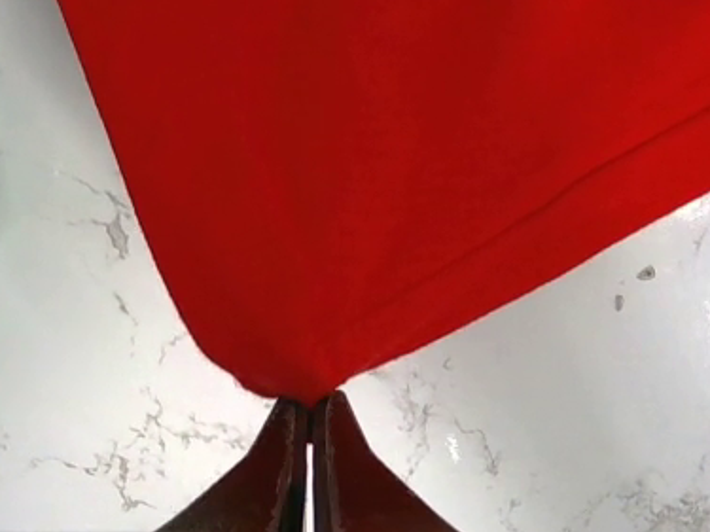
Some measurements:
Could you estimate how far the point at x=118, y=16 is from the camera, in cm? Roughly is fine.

Approximately 18 centimetres.

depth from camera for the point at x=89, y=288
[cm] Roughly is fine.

Approximately 21 centimetres.

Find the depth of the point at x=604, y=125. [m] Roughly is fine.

Approximately 0.20 metres.

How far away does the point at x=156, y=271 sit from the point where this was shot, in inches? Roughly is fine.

Approximately 8 inches.

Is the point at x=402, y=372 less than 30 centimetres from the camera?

Yes.

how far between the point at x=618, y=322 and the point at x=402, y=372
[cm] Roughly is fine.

Approximately 7 centimetres.

